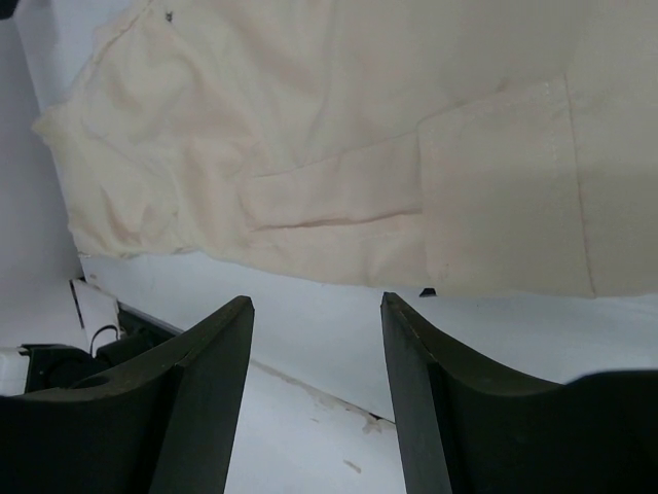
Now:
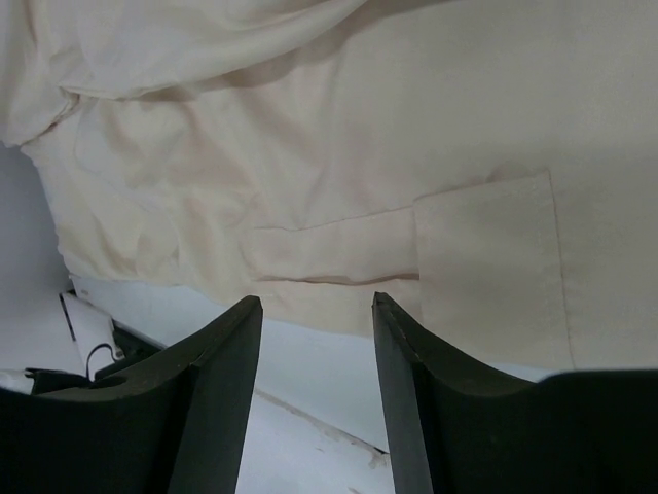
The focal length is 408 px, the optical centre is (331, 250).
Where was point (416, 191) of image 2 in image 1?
[420, 114]
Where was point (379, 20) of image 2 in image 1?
out of view
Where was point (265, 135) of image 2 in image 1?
[265, 74]
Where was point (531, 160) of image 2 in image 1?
[543, 57]
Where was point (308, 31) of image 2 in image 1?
out of view
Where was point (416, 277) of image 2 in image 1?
[420, 211]
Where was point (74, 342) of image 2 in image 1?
[83, 328]
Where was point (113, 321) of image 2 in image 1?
[118, 303]
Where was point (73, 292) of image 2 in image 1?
[83, 278]
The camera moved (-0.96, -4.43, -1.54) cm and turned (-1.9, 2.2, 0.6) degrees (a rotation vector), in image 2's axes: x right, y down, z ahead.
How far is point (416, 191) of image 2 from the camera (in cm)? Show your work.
Same point in image 1: (420, 114)
Lens distortion: small
With the camera's turn undone = (420, 114) rotated by (1.9, -2.2, -0.6) degrees = (403, 99)
Disparity in y = 99 - 191 = -92 px
Pixels from centre = 99 - 250 = -151 px
Depth = (focal length · move down - pixels from centre · move ahead) / disparity = (408 · (-4.43) - (-151) · (-1.54)) / (-92) = (-1807.44 - 232.54) / (-92) = -2039.98 / (-92) = 22.2 cm
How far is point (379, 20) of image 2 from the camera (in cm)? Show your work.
Same point in image 1: out of view, so can't triangulate
Depth ≈ 20.3 cm
